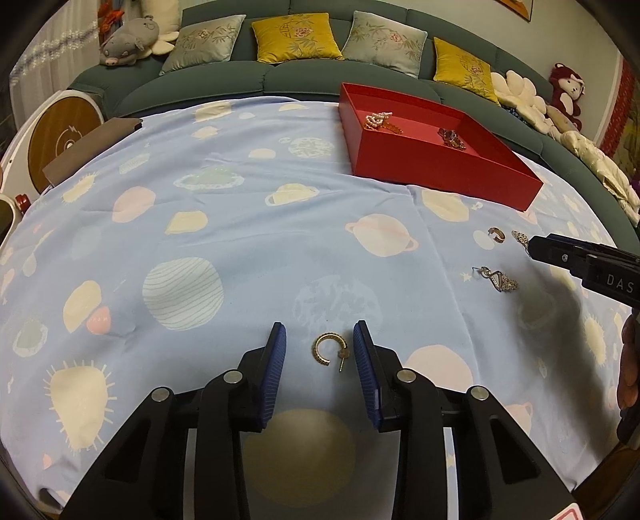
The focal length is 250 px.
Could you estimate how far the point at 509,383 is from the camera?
0.112m

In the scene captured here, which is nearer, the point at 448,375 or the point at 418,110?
the point at 448,375

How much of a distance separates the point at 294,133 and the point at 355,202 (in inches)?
5.93

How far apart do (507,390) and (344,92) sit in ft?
1.224

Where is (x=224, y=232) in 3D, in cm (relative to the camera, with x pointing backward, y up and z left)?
(-16.3, 2.5, 6.8)

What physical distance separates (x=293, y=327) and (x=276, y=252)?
5.2 cm

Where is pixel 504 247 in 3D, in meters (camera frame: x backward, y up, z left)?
(-0.188, 0.021, -0.174)

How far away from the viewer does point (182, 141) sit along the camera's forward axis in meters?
0.256

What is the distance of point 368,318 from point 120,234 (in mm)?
203

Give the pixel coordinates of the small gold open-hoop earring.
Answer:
[325, 349]

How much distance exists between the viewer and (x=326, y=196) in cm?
19.8

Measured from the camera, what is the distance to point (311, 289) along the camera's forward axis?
0.144m

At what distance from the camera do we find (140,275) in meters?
0.121

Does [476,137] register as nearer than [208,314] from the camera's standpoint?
No

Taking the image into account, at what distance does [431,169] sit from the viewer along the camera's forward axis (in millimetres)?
205

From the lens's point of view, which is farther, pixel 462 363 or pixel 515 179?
pixel 515 179

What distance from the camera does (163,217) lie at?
0.170m

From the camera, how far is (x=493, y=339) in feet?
0.430
